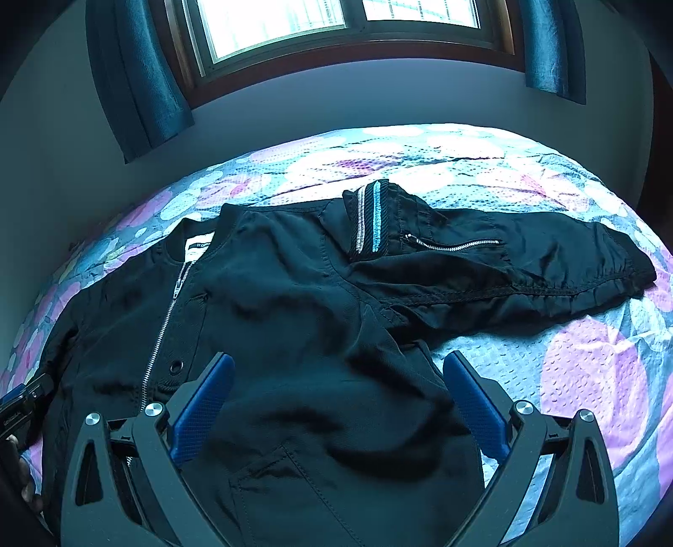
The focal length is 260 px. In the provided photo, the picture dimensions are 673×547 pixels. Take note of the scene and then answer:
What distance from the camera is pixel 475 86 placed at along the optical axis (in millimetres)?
597

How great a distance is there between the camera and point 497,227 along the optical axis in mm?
241

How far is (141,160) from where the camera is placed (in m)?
0.653

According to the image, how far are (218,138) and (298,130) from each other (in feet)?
0.851

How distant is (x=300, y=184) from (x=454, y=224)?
253 millimetres

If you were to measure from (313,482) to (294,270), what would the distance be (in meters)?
0.184

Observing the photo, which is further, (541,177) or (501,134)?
(501,134)

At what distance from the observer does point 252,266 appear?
26.3 cm

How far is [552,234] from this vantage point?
22.1cm

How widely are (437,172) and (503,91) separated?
707mm

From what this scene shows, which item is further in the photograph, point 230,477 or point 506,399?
point 230,477

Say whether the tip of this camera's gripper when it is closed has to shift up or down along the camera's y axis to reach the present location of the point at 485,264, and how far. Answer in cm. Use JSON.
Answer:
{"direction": "up", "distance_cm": 5.0}

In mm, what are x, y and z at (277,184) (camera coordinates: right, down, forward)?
(-108, -166, 412)

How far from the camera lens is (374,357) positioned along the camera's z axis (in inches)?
5.81

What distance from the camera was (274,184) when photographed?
41.4cm

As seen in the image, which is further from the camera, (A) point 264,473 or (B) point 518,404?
(A) point 264,473

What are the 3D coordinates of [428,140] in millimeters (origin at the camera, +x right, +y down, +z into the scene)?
(177, -283, 442)

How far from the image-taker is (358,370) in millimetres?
159

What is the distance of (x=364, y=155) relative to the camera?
1.391 feet

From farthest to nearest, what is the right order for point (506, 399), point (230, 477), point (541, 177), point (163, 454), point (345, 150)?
point (345, 150)
point (541, 177)
point (230, 477)
point (506, 399)
point (163, 454)

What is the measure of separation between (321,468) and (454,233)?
0.783ft

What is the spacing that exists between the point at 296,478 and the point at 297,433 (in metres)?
0.029

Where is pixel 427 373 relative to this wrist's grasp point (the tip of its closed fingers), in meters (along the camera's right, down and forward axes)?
(0.049, 0.017, 0.009)

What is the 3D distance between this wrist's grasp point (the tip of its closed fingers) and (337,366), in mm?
46

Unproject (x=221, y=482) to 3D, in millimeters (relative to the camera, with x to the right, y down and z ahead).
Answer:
(-75, 126, 113)

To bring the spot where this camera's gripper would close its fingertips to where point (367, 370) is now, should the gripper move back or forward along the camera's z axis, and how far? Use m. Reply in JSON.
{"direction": "forward", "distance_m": 0.024}

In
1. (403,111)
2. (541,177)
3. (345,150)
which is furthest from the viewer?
(403,111)
